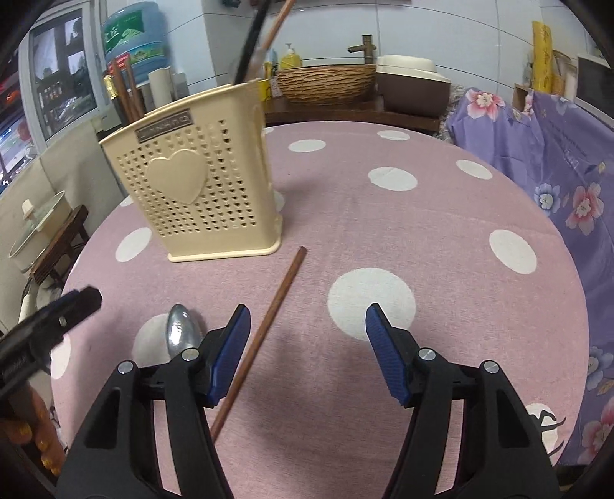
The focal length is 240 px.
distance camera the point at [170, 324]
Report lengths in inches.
Somewhere near 6.2 inches.
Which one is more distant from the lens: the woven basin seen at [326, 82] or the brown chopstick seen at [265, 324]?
The woven basin is the more distant one.
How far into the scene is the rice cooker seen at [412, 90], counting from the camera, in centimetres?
That's 49.6 centimetres.
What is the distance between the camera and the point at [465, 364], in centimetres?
Roughly 12.8 centimetres from the viewpoint.
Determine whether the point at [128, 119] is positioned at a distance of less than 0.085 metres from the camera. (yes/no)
no
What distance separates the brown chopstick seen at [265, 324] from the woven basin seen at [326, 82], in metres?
Around 0.729 metres.
